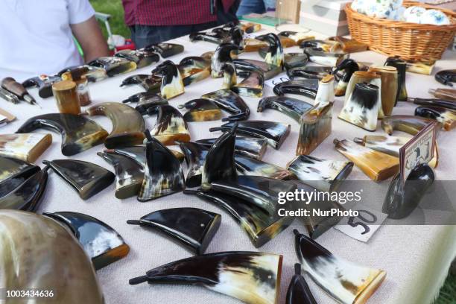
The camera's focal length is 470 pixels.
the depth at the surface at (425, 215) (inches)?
22.7 in
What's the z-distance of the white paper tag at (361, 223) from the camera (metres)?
0.560 m
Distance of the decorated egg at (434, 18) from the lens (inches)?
38.1 in
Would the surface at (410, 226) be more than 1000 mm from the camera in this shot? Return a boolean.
false
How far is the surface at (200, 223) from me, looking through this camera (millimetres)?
541 mm
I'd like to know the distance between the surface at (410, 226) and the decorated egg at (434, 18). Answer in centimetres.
58.6 cm
